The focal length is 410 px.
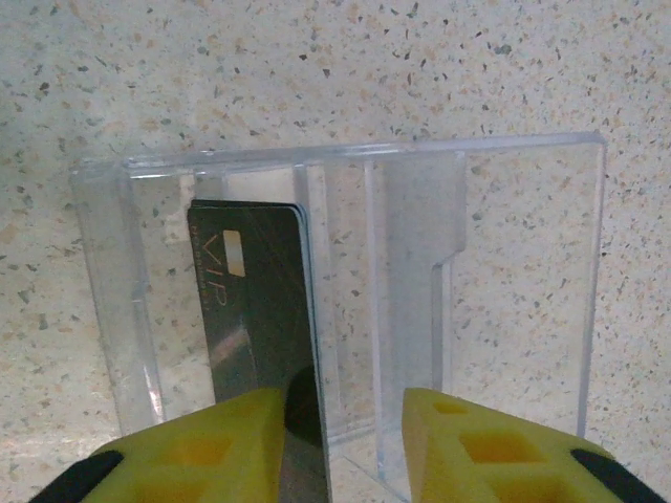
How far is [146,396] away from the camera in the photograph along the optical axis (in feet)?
0.424

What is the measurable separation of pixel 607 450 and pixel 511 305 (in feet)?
0.378

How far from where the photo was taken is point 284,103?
12.7 cm

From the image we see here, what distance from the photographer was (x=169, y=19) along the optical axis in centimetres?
11.2

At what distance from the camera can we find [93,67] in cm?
10.9

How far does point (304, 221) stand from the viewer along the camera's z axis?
3.12 inches

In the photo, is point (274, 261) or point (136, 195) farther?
point (136, 195)

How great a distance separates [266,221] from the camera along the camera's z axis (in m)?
0.085

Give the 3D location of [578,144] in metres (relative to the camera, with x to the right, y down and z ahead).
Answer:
(0.100, -0.047, 0.169)

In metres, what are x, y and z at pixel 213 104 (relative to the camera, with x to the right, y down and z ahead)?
(-0.036, -0.045, 0.120)

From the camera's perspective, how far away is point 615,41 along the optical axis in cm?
16.6

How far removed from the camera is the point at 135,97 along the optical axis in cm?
11.3

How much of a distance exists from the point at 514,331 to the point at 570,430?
0.070m

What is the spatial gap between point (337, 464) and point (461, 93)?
147mm

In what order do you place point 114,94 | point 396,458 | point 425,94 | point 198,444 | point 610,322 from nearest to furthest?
1. point 198,444
2. point 114,94
3. point 425,94
4. point 396,458
5. point 610,322

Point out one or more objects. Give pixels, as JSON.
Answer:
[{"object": "clear plastic box", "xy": [346, 293]}]

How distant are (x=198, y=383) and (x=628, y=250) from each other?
197mm

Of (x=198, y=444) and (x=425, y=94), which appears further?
(x=425, y=94)
